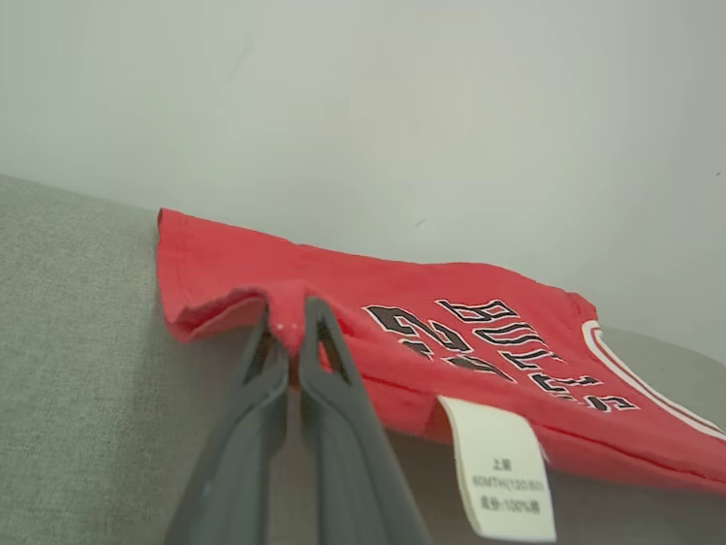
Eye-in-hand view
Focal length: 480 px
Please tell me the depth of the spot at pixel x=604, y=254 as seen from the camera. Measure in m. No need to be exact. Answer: 0.72 metres
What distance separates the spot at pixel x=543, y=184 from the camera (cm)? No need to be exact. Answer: 63 centimetres
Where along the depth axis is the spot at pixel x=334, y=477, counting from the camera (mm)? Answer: 65 millimetres
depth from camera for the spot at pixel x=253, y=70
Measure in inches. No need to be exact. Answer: 18 inches
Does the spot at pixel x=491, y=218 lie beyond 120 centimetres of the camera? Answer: No
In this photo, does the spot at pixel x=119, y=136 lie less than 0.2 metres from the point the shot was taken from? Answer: No
